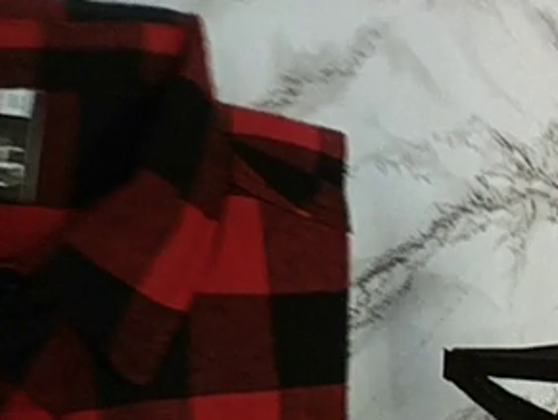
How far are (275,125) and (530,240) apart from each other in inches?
7.25

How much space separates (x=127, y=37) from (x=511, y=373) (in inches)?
7.96

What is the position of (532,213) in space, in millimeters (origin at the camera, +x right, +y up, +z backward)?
(149, -2, -362)

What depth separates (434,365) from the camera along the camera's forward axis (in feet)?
1.043

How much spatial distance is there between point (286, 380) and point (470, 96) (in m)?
0.193

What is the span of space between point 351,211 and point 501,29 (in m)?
0.162

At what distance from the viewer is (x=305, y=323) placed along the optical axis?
0.827 feet

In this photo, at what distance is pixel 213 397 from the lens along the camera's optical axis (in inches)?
8.85

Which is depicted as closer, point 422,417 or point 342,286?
point 342,286

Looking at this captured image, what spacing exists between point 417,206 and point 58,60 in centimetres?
19.1

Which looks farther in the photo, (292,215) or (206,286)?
(292,215)

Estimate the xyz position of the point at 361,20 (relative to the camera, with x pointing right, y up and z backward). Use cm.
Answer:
(4.2, 9.4, -31.3)

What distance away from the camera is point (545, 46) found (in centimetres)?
38.5

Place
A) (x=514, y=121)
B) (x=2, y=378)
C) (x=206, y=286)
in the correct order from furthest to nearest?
(x=514, y=121) > (x=206, y=286) > (x=2, y=378)

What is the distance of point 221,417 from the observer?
226 millimetres

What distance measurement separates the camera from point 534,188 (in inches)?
14.36

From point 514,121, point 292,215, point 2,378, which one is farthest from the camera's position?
point 514,121

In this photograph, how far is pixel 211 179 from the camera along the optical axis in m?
0.228

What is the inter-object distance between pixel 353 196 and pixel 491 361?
98mm

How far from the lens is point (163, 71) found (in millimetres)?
217

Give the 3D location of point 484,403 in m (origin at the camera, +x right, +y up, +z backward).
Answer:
(0.094, -0.087, -0.275)

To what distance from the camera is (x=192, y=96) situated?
0.729ft
